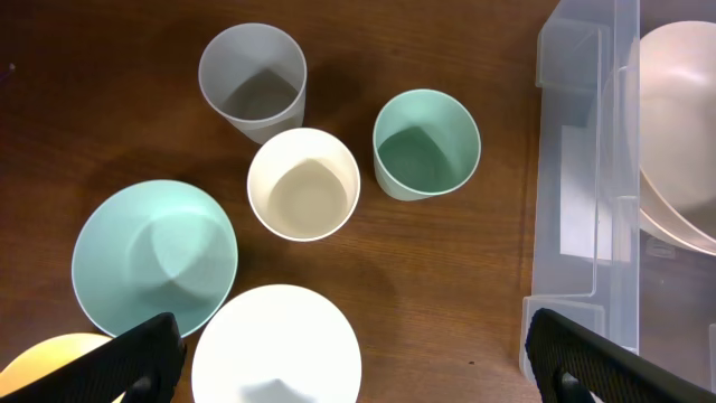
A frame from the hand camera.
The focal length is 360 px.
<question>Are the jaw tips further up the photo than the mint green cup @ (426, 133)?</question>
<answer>No.</answer>
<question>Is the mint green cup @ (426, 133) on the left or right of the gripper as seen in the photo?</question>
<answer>Pretty sure it's right.</answer>
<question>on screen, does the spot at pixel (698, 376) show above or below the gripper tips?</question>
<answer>In the camera image, the spot at pixel (698, 376) is below the gripper tips.</answer>
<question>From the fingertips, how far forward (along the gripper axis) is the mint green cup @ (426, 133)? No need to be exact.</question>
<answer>9 inches.</answer>
